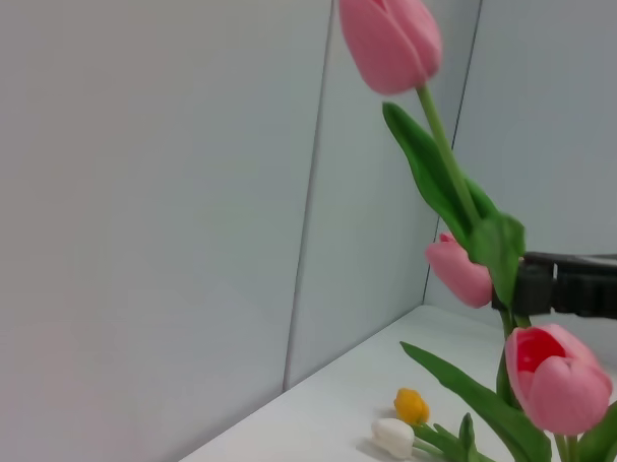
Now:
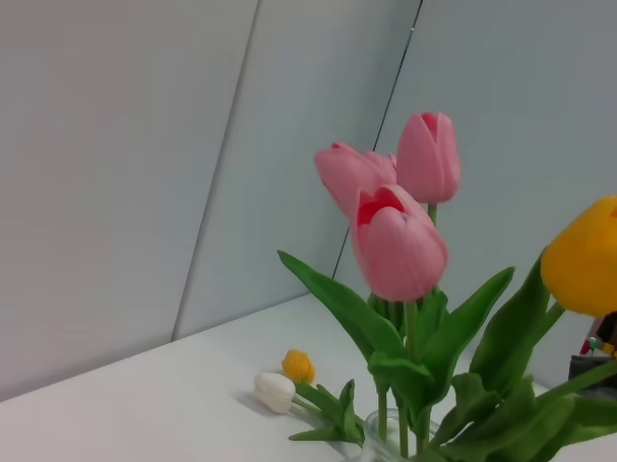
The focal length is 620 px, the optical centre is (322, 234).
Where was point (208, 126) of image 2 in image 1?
[293, 185]
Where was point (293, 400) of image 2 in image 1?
[413, 445]
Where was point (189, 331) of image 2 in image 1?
[298, 378]
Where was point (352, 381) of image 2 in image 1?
[468, 415]
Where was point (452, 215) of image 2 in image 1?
[542, 219]
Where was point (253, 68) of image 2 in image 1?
[327, 119]
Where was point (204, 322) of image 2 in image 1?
[311, 366]
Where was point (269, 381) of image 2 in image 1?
[387, 428]
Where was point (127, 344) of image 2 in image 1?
[245, 404]
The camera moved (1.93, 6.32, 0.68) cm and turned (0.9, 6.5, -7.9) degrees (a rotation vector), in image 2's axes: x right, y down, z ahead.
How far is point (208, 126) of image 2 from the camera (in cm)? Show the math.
Same point in image 1: (293, 185)
Lens distortion: small
Without the rotation = (293, 185) rotated by (-0.9, -6.5, 7.9) degrees = (229, 186)
Shift in y = 186 - 126 = 60 px
Pixels from centre = 186 - 234 = -48 px
Depth = (focal length * move down - pixels from centre * move ahead) / shift = (620 * 6.32 - (-48) * 0.68) / 60 = (3918.4 - (-32.64)) / 60 = 3951.04 / 60 = 65.9 cm
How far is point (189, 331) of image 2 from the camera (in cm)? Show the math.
Same point in image 1: (298, 378)
Lens distortion: small
Without the rotation = (298, 378) rotated by (-0.9, -6.5, 7.9) degrees = (206, 381)
Shift in y = 381 - 331 = 50 px
Pixels from centre = 381 - 234 = 147 px
Depth = (focal length * move down - pixels from centre * move ahead) / shift = (620 * 6.32 - 147 * 0.68) / 50 = (3918.4 - 99.96) / 50 = 3818.44 / 50 = 76.4 cm
